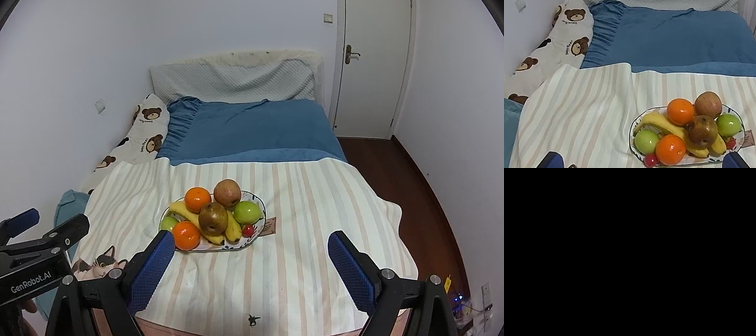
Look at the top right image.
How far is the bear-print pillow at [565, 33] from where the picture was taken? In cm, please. roughly 120.2cm
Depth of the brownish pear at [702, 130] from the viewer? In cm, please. roughly 36.1cm
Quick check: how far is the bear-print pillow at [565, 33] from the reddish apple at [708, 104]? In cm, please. roughly 112.5cm
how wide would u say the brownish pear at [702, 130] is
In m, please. roughly 0.065m
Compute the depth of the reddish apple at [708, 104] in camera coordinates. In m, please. roughly 0.413m
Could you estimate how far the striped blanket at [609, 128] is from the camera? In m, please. roughly 0.457m
